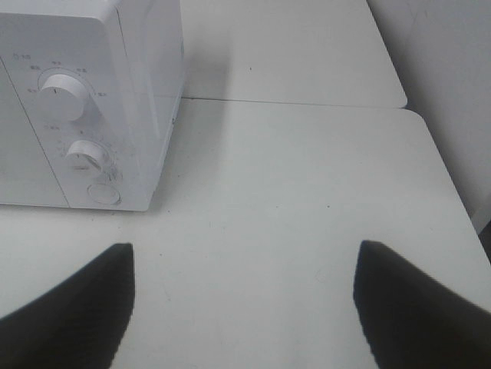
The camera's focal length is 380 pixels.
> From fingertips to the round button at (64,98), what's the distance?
Around 0.263 metres, I'd say.
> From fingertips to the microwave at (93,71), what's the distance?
Around 0.259 metres, I'd say.
